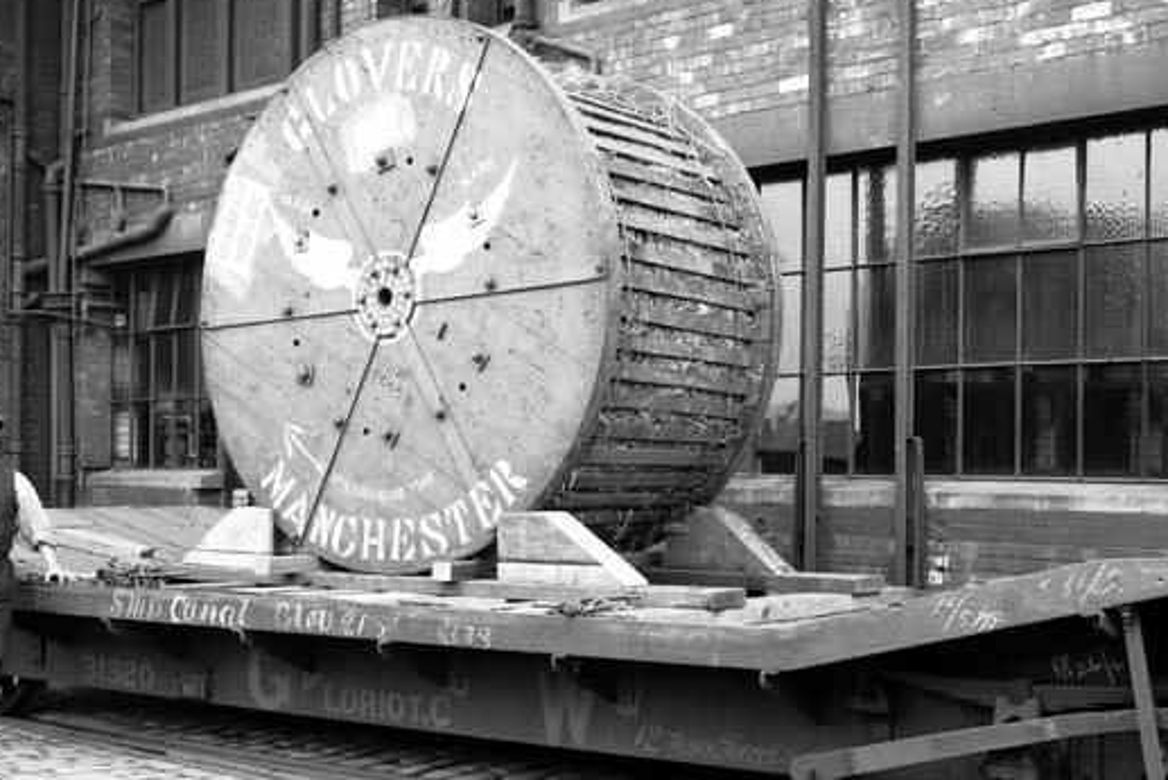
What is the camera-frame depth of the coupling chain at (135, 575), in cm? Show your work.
Edge pixels: (95, 575), (166, 575)
Real size parallel to the image plane ≈ 33.9 cm
Size in the image = 166 − 95 = 71 px
Focal length ≈ 1590 px
Depth = focal length × real size ÷ size in the image = 1590 × 33.9 ÷ 71 = 759.2 cm
